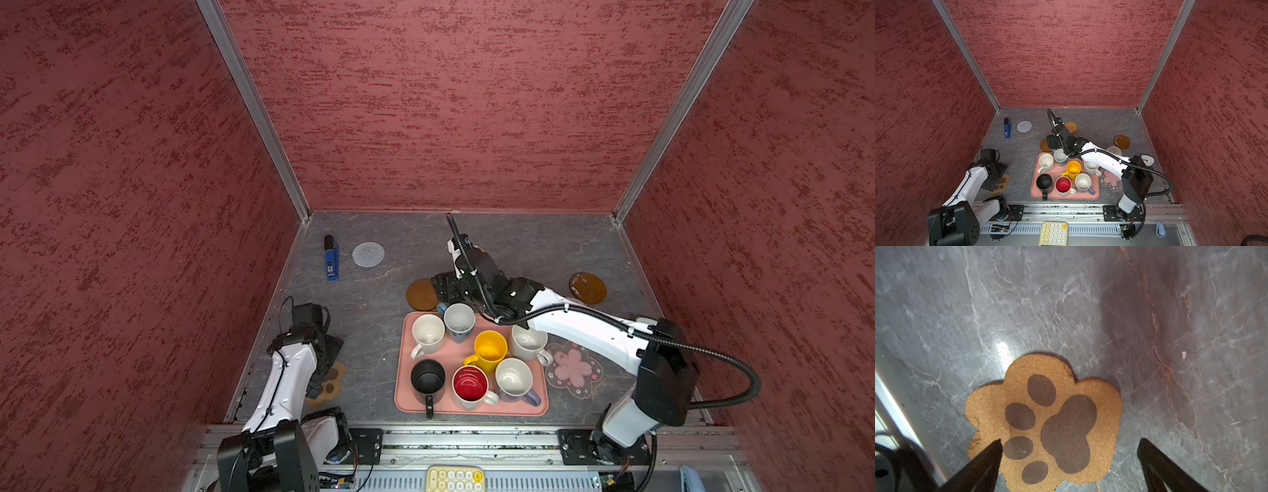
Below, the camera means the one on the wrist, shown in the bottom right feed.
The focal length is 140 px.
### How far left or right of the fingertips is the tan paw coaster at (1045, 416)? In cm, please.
1.9 cm to the left

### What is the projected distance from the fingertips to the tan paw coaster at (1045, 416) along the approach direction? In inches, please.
0.8 in

